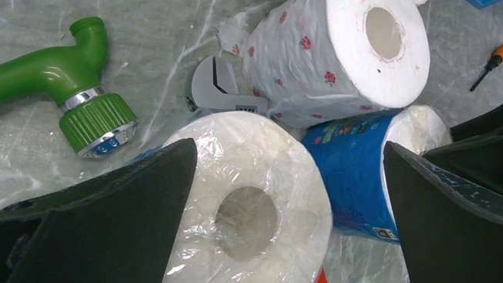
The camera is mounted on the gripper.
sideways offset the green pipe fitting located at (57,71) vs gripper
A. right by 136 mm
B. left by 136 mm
B.
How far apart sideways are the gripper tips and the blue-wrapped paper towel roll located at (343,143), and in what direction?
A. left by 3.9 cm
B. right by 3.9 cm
B.
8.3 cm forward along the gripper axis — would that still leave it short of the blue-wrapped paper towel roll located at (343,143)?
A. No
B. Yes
A.
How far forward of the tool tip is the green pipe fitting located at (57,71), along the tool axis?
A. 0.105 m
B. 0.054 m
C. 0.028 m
B.
